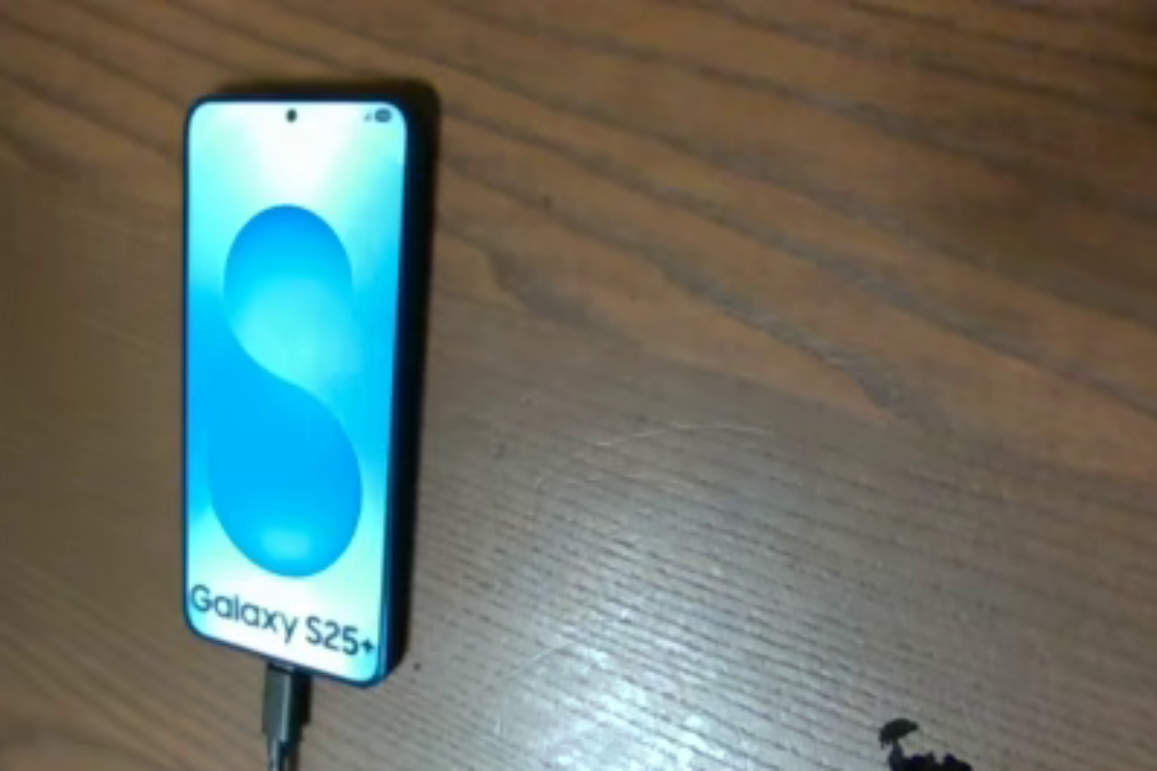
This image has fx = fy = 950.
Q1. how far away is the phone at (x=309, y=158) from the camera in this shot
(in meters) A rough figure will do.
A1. About 0.24 m

